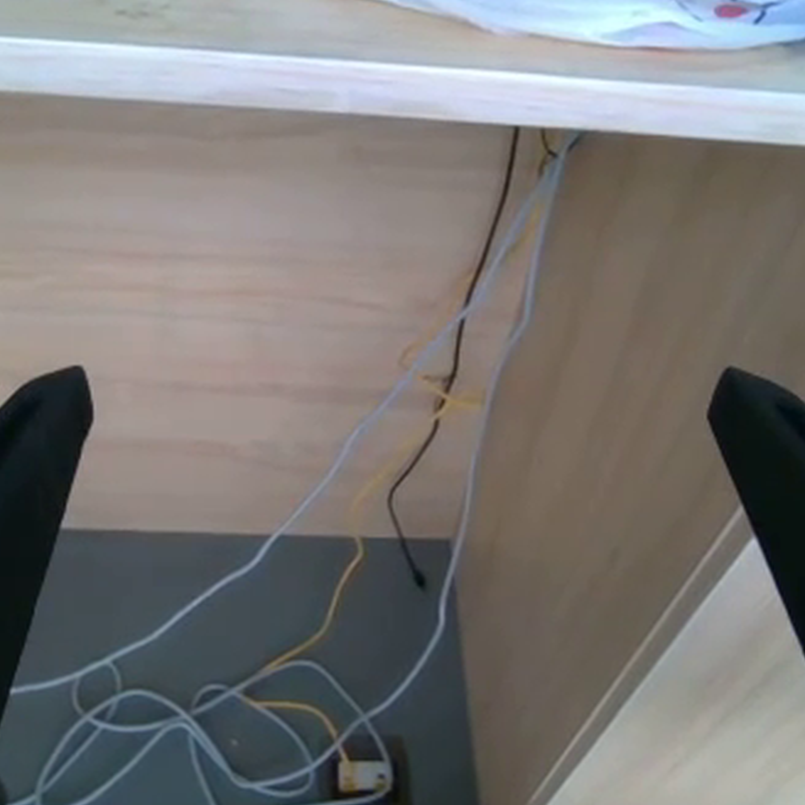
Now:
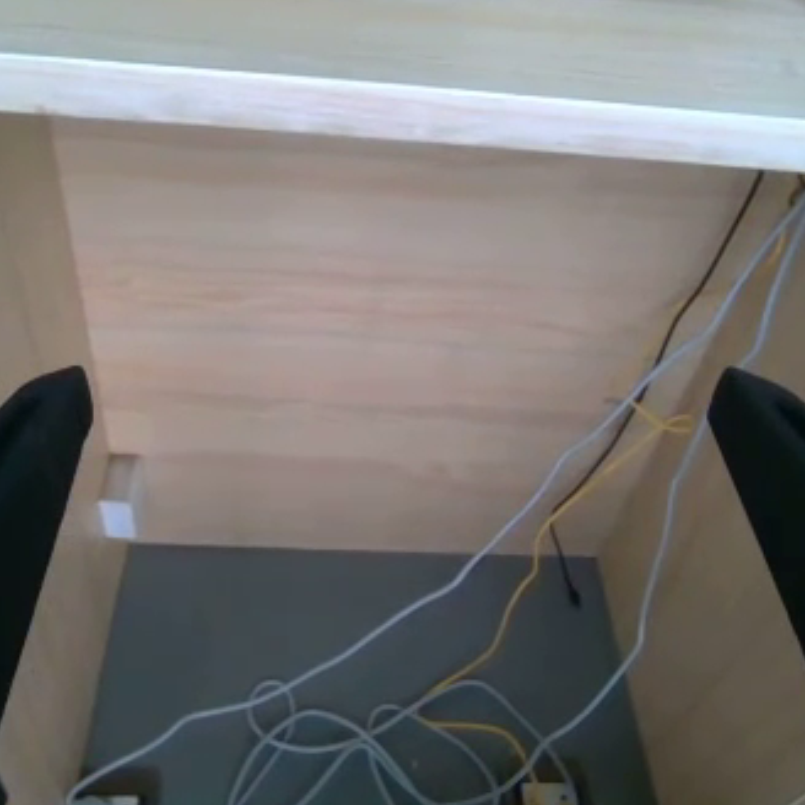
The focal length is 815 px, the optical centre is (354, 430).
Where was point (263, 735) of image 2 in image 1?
[83, 713]
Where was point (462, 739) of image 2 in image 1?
[283, 719]
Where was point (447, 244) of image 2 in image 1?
[218, 219]
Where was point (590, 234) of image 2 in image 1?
[359, 208]
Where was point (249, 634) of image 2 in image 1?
[89, 613]
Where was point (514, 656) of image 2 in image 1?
[349, 637]
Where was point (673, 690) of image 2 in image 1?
[485, 671]
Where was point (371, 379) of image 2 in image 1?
[176, 357]
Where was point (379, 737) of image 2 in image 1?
[199, 716]
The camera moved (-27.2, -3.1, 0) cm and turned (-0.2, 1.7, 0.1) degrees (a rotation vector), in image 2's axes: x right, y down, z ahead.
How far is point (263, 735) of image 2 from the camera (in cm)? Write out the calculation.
Match in image 1: (83, 713)
Lens distortion: small
With the camera's turn undone = (83, 713) rotated by (0.2, -1.7, -0.1) degrees = (57, 713)
Shift in x = 57 - 263 = -206 px
Pixels from centre = 57 - 354 = -297 px
Depth = (focal length * move right - pixels from centre * move ahead) / shift = (815 * (-27.2) - (-297) * 0) / (-206) = (-22168 - 0) / (-206) = -22168 / (-206) = 107.6 cm
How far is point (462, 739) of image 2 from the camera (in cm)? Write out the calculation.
Match in image 1: (283, 719)
Lens distortion: small
With the camera's turn undone = (283, 719) rotated by (0.2, -1.7, -0.1) degrees = (259, 717)
Shift in x = 259 - 462 = -203 px
Pixels from centre = 259 - 354 = -95 px
Depth = (focal length * move right - pixels from centre * move ahead) / shift = (815 * (-27.2) - (-95) * 0) / (-203) = (-22168 - 0) / (-203) = -22168 / (-203) = 109.2 cm
